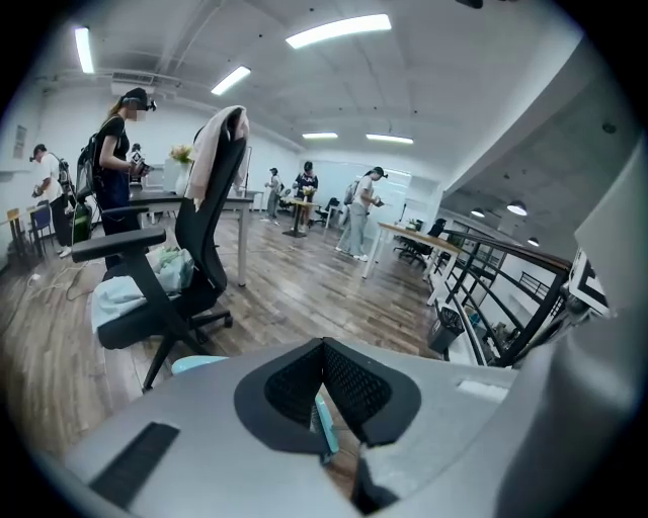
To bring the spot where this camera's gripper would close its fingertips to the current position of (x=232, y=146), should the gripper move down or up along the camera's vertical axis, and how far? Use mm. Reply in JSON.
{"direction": "up", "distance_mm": 455}

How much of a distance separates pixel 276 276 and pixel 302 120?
5.79m

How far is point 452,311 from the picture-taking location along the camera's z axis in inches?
42.15

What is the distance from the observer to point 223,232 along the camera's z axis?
8.186 feet

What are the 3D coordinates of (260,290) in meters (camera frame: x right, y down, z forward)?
(-0.554, 0.268, 1.302)

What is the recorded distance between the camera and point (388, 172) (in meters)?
4.23

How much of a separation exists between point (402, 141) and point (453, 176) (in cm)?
164.5

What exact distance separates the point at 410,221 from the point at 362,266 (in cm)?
106.2

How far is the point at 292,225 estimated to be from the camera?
415.8cm

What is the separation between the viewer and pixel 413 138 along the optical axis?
339.5 centimetres

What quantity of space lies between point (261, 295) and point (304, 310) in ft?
1.27

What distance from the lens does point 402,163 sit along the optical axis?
3.90 m

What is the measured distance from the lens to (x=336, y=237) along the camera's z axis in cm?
391.1

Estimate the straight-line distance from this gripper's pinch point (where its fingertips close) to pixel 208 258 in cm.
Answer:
56.6

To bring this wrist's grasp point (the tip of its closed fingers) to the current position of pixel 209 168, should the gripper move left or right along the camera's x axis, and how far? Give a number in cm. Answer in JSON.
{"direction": "left", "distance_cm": 41.5}

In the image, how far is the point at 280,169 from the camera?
5245mm

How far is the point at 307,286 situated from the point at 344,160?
5103mm

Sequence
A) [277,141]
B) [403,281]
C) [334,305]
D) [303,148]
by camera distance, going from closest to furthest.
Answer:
[334,305] < [403,281] < [277,141] < [303,148]

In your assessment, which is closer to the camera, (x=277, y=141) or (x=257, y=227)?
(x=257, y=227)

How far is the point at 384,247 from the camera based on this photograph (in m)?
4.14

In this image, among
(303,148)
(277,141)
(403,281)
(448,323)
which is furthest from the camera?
(303,148)

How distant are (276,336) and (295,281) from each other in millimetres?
713

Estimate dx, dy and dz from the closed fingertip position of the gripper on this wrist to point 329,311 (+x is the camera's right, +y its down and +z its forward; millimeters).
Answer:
(50, 374, 1154)

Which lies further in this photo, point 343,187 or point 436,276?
point 343,187

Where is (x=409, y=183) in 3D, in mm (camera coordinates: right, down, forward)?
(2640, -2361, 4008)

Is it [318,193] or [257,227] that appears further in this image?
[318,193]

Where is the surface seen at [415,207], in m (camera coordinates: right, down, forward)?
(3.234, -1.855, 4.704)
